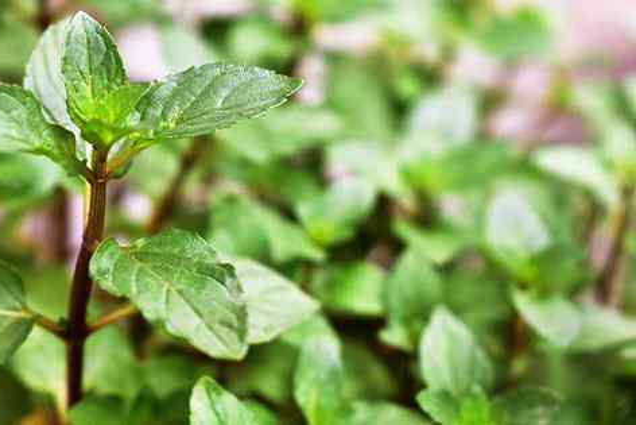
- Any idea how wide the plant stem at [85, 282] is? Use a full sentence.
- To grasp the plant stem at [85, 282], the gripper must open about 4 millimeters.
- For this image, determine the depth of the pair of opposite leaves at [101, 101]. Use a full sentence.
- The photo places the pair of opposite leaves at [101, 101] at a depth of 331 millimeters.
